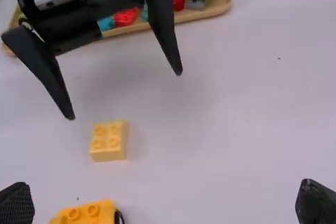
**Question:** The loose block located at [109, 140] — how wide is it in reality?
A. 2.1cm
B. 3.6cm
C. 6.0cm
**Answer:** B

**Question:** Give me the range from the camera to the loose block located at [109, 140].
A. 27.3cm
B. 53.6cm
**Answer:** A

